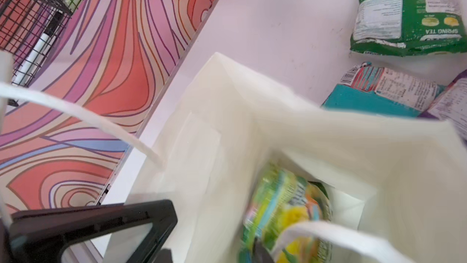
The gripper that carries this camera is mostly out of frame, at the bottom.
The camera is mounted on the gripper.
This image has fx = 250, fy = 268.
| left-right and up-down from the tool axis to the green snack pouch at (408, 20) | 0.27 metres to the right and 0.05 metres up |
| forward gripper travel left to the green snack pouch at (408, 20) | 0.30 metres |
